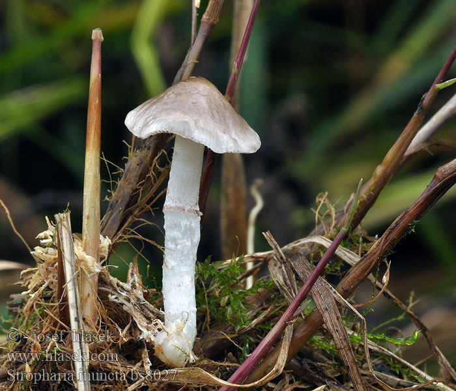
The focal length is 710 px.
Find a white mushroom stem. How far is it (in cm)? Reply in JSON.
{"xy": [181, 253], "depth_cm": 16.4}
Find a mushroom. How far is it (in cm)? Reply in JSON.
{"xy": [182, 193], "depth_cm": 16.1}
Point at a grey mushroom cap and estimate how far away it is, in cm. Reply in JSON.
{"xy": [194, 118], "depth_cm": 15.0}
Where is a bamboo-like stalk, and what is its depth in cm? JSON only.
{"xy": [91, 188], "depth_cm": 15.9}
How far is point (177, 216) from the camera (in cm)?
16.3
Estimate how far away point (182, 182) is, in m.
0.161
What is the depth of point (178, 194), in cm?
16.1
